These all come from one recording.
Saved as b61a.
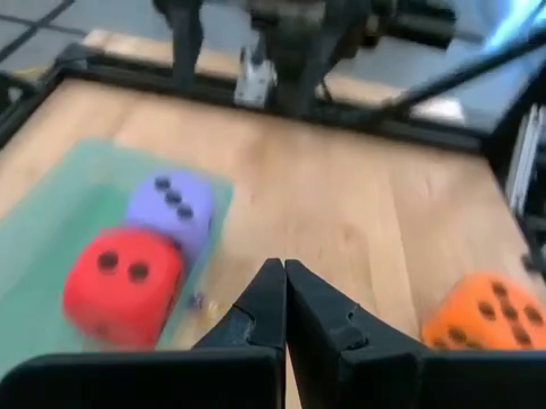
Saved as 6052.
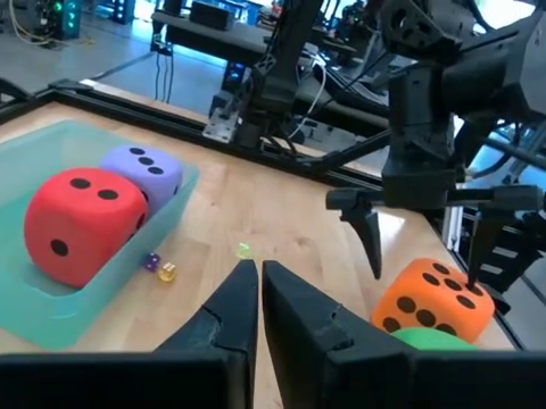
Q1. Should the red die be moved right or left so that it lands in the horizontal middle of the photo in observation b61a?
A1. Right

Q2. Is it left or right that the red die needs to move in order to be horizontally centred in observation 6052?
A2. Right

